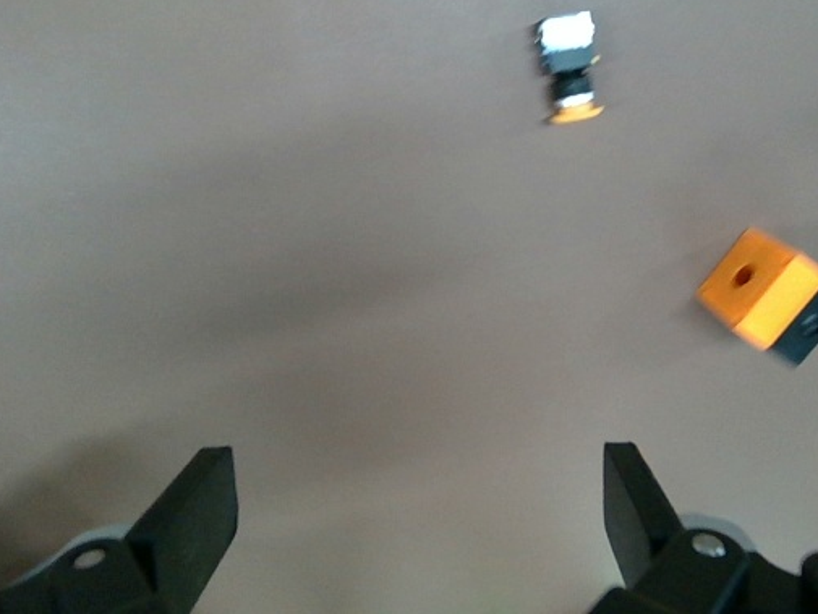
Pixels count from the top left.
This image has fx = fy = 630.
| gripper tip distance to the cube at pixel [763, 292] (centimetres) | 39.0 |
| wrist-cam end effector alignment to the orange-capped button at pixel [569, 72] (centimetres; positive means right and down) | [9.5, -14.0] |
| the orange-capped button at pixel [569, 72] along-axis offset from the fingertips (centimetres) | 32.1 |
